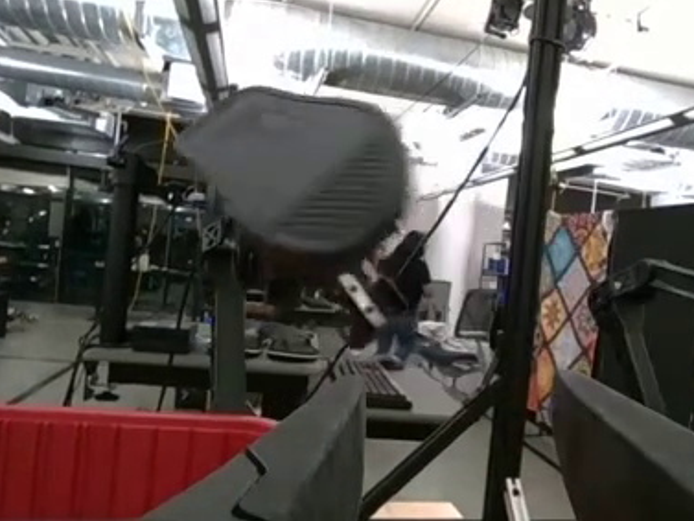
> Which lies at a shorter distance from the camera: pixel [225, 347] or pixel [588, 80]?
pixel [225, 347]
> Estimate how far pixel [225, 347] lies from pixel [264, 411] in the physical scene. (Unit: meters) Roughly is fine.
0.4
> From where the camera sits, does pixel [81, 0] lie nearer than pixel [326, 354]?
no
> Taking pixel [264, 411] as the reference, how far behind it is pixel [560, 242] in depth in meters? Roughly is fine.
3.0
